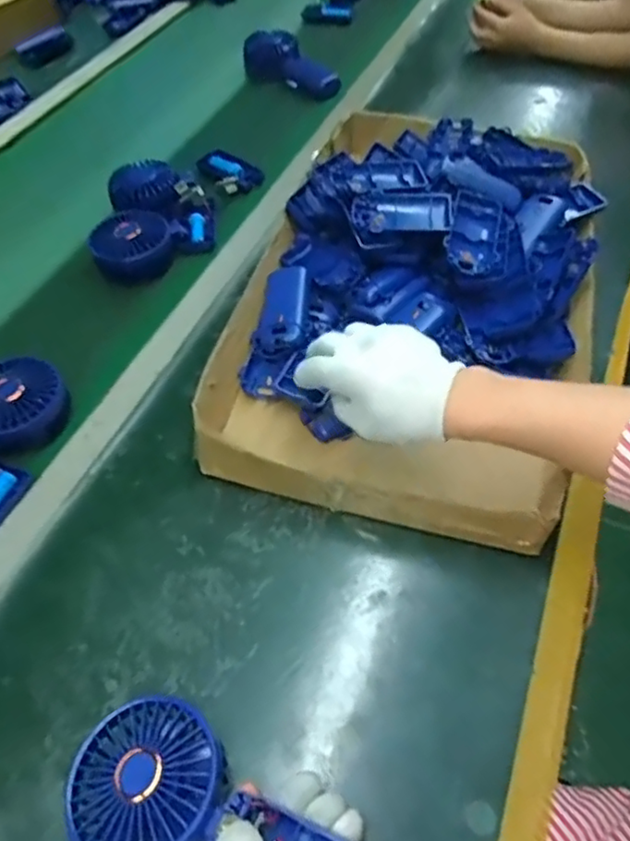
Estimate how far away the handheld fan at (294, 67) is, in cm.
93.2
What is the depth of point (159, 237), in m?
0.672
